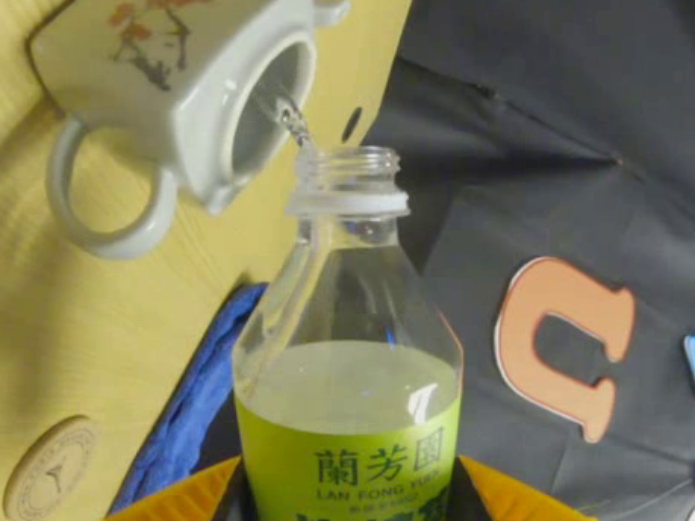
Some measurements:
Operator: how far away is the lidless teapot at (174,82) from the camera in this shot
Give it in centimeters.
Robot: 11.2 centimeters.
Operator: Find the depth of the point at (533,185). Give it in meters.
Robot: 0.955 meters.
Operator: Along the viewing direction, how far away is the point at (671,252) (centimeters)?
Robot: 103.1 centimeters.
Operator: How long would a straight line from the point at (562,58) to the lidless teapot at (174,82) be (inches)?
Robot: 38.3 inches.
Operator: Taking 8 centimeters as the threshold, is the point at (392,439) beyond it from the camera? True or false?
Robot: True.
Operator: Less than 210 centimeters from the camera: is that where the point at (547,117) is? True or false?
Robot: True.
